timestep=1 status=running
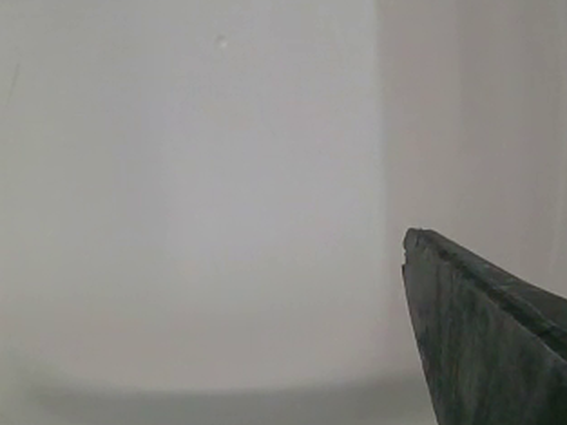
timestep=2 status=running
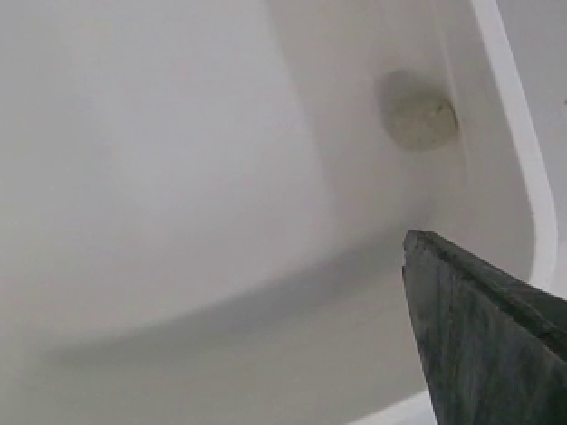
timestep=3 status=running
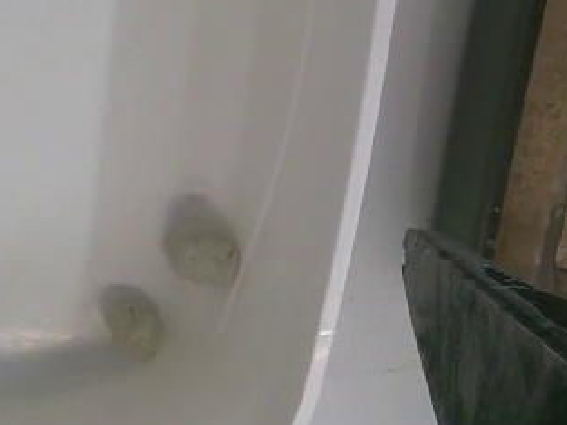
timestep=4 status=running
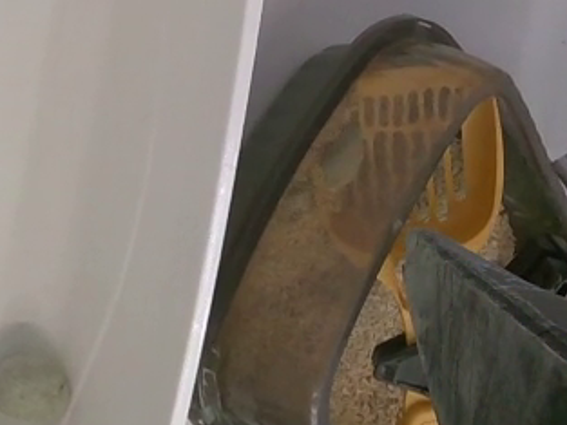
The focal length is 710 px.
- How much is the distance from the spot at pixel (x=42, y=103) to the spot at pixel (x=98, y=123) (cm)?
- 2.7 cm
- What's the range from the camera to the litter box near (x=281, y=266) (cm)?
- 33.7 cm
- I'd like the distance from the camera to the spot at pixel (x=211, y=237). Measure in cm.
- 28.3 cm
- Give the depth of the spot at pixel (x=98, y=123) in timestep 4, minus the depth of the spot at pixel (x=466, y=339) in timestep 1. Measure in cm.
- 20.1 cm
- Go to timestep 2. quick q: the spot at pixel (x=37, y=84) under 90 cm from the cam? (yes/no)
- Yes
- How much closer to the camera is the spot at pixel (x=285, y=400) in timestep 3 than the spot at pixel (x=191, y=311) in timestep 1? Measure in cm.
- 5.8 cm
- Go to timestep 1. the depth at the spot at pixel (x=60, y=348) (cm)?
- 37.7 cm
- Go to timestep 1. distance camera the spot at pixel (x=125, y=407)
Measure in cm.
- 37.7 cm
